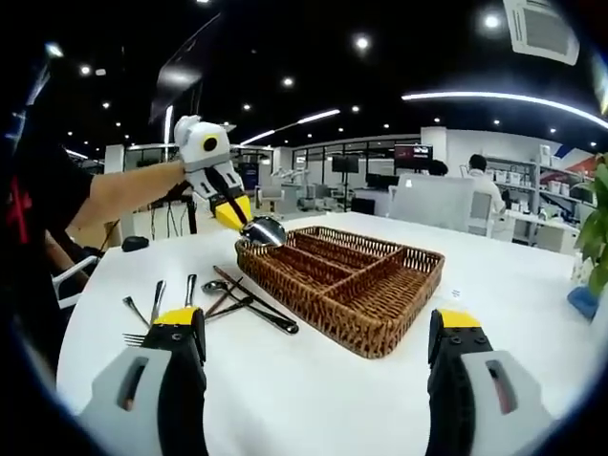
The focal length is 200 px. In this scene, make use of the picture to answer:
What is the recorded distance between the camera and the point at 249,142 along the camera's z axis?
5526mm

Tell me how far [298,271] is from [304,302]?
139mm

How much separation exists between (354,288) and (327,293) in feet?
0.19

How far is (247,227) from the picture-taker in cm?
24.4

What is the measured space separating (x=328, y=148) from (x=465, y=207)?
5.44 m

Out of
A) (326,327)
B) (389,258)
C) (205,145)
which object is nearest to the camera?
(326,327)

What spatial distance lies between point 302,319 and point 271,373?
3.82 inches

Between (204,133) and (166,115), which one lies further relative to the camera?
(166,115)

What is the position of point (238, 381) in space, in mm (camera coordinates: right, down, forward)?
(-64, 147, 143)

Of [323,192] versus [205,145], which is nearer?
[205,145]

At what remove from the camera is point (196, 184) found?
0.850 feet

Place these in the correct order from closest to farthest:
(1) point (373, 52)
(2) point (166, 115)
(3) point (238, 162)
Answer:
(1) point (373, 52), (2) point (166, 115), (3) point (238, 162)

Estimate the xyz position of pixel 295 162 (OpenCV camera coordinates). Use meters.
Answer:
(-0.259, -1.988, 5.966)

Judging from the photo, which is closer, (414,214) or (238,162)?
(414,214)

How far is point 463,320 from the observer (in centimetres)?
7.2

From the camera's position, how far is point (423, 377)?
0.439ft

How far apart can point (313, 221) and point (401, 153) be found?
2.60 metres

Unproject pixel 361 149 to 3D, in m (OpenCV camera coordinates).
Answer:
(1.646, -2.250, 5.324)

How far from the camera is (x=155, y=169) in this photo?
26.7cm

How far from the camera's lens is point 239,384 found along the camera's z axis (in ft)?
0.46

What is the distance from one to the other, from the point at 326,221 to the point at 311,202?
458.8 cm

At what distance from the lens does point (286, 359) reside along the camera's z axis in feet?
0.59

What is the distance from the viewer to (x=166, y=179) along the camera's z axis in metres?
0.27
